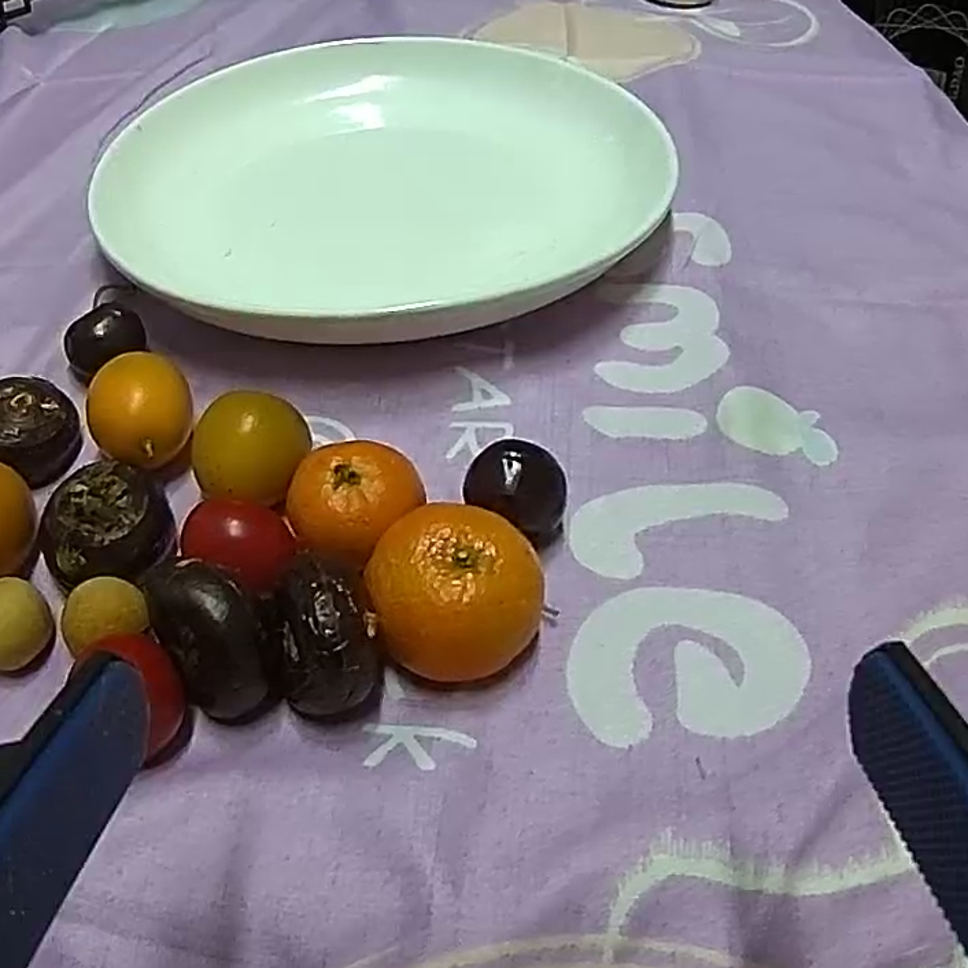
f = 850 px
**Question:** If x runs from the photo's left edge rightward, is the big orange at pixel (457, 580)'s x minus the red tomato at pixel (236, 536)'s x negative?
[A] yes [B] no
**Answer:** [B]

**Question:** If this photo were flipped top-to-bottom, which side of the big orange at pixel (457, 580) would the red tomato at pixel (236, 536) be on: right or left?
[A] right [B] left
**Answer:** [B]

